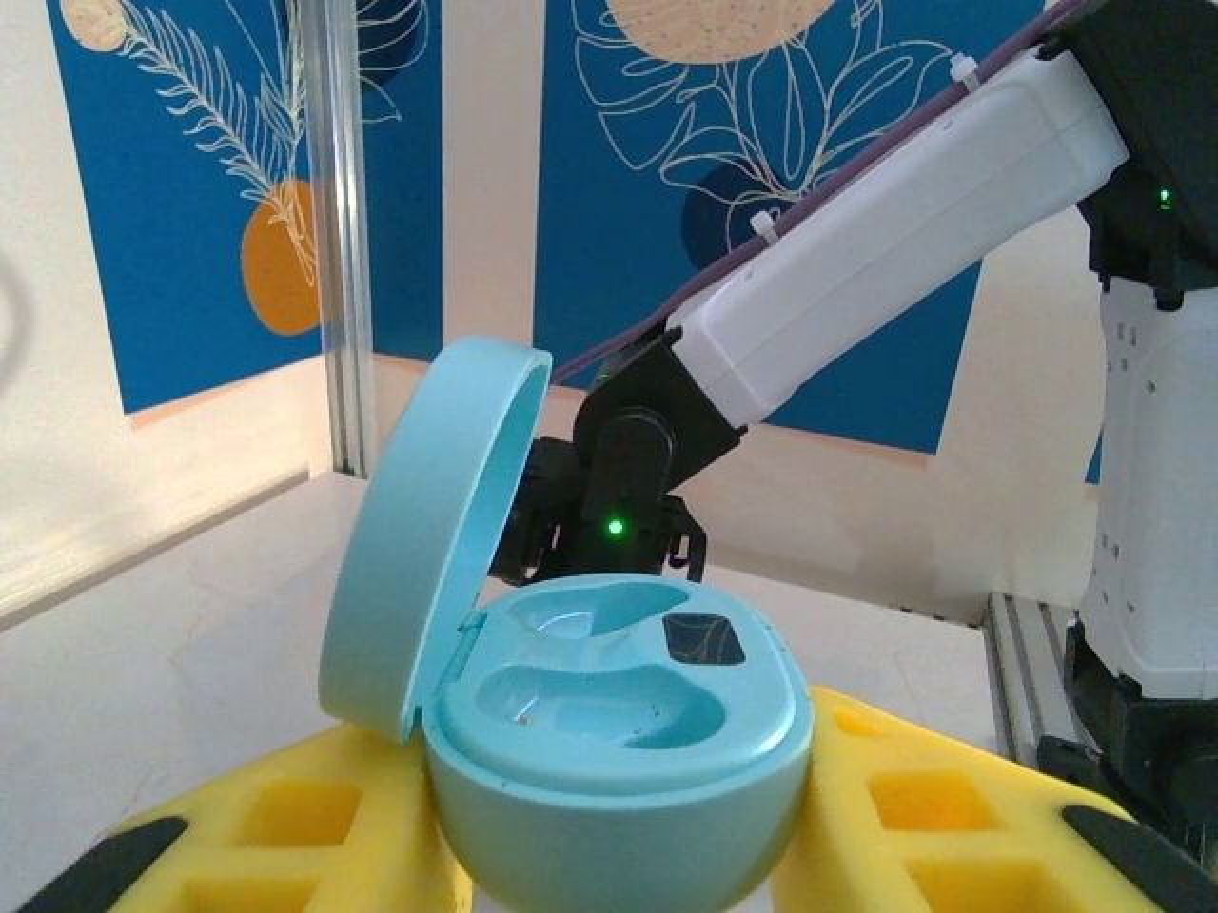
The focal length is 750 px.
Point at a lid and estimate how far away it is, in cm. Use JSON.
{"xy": [442, 489], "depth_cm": 7.2}
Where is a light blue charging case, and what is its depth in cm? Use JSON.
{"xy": [615, 721], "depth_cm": 7.9}
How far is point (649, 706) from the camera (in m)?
0.08
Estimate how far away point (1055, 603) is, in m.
0.70
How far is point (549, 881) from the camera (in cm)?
6.8
